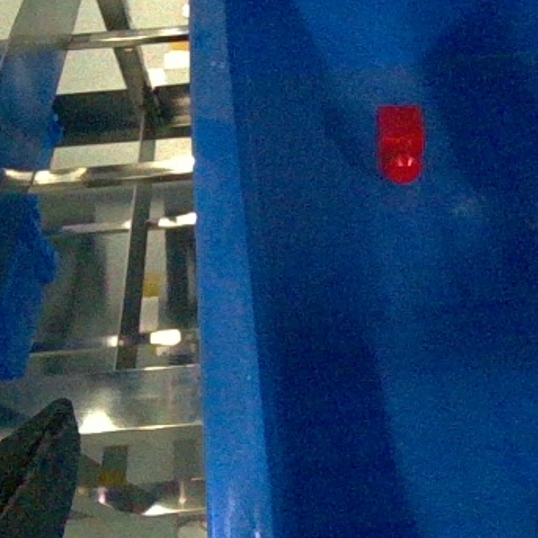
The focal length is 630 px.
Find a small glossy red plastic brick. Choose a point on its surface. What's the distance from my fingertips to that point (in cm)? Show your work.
Where the fingertips would meet: at (337, 422), depth ≈ 10.1 cm
Small glossy red plastic brick: at (399, 123), depth ≈ 46.0 cm
Ahead = object depth - fingertip depth = 46.0 - 10.1 = 35.9 cm
Right of the fingertips ≈ 7.7 cm
Down from the fingertips ≈ -13.9 cm
Distance = √(ahead² + right² + down²) = √(35.9² + 7.7² + (-13.9)²) = 39.3 cm
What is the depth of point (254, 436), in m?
0.179
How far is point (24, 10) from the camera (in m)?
0.601
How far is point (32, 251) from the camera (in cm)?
90.1
